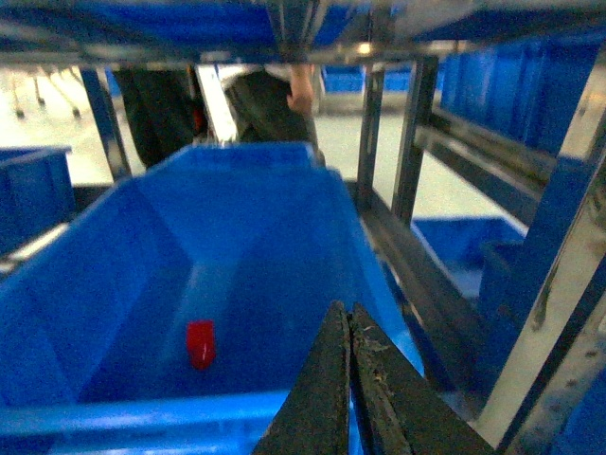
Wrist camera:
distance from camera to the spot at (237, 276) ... 62.8 centimetres.
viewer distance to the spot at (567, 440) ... 48.0 centimetres.
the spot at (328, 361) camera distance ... 7.3 centimetres.
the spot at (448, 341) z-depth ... 52.4 centimetres.
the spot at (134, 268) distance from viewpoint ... 55.7 centimetres.
